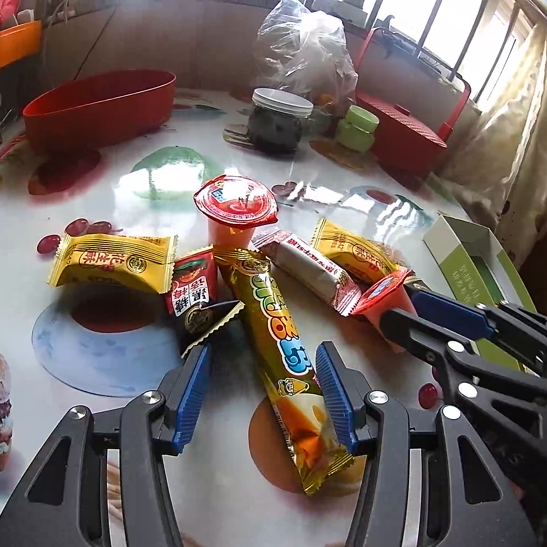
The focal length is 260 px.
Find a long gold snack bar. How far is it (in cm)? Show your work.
Position in the image: (285, 367)
Opposite edges: (259, 372), (307, 353)
Size in the image = √((307 - 259)² + (372 - 353)²) = 52 px
Real size ≈ 2.4 cm
Depth = focal length · real size / size in the image = 260 · 2.4 / 52 = 12.0 cm
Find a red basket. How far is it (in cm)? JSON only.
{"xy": [407, 147], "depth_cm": 32.3}
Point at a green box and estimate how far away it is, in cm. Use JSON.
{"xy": [456, 248], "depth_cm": 19.7}
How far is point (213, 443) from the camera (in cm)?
10.3
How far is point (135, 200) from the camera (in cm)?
17.8
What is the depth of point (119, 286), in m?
0.136
